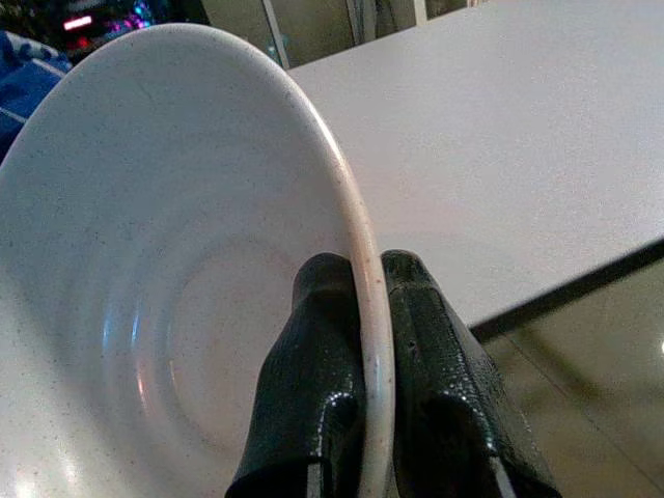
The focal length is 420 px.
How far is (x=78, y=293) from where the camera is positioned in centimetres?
14.6

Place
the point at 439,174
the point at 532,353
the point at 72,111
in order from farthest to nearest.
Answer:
the point at 532,353, the point at 439,174, the point at 72,111

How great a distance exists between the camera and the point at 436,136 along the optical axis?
0.386m

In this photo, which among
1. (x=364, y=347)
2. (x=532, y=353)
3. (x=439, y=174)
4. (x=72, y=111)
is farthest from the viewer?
(x=532, y=353)

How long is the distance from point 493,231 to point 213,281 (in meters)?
0.191

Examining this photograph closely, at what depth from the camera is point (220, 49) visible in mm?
88

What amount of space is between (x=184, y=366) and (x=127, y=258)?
0.042m

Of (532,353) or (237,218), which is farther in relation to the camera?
(532,353)

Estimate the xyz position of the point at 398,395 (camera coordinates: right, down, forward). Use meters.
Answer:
(0.010, 0.022, 0.061)

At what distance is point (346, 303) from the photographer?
0.069 m

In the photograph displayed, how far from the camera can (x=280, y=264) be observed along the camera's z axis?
0.408ft

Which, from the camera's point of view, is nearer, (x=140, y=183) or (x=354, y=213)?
(x=354, y=213)

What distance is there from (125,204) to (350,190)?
10.2cm

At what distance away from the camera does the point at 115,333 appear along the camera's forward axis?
14.8cm

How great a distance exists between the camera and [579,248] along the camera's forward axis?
236 mm

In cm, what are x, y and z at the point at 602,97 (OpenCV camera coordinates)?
(23.2, -12.5, 35.8)

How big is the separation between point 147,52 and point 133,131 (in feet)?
0.101

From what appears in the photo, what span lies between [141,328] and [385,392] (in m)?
0.115

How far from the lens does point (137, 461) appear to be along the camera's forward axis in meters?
0.134

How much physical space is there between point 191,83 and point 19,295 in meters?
0.096

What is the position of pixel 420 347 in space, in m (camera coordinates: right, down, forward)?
(0.013, 0.015, 0.062)

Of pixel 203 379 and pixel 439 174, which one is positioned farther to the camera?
pixel 439 174

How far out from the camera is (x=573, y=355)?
3.082 ft
